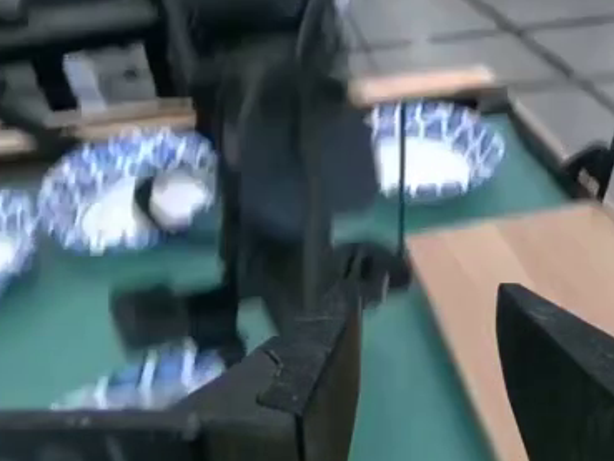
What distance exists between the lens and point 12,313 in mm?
528

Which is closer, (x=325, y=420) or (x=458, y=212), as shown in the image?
(x=325, y=420)

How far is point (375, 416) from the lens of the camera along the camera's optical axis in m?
0.408

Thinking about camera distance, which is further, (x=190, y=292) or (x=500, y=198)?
(x=500, y=198)

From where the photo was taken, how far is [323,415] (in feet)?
0.238

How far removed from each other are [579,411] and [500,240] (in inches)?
16.72

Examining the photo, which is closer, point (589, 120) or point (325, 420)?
point (325, 420)

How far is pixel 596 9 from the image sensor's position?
333.5 cm

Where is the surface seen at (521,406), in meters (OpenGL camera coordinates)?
(0.036, -0.030, -0.087)

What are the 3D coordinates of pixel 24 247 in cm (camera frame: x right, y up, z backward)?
(-26.5, -1.5, -55.2)

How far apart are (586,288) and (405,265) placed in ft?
0.548

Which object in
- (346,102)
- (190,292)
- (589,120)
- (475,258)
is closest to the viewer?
(346,102)

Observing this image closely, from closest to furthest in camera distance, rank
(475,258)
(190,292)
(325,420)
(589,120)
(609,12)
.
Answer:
(325,420) < (190,292) < (475,258) < (589,120) < (609,12)

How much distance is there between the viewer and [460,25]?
128.30 inches

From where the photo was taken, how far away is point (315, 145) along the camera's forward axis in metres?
0.230

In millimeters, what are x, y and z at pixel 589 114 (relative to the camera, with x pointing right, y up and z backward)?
(1332, 549, -2365)

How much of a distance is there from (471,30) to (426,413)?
10.601ft

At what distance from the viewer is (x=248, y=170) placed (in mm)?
228

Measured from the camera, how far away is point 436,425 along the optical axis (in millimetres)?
397

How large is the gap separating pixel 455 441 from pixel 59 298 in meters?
0.378

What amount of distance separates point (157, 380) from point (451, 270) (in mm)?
244

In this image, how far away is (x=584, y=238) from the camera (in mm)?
459

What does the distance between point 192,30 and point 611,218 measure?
409 millimetres
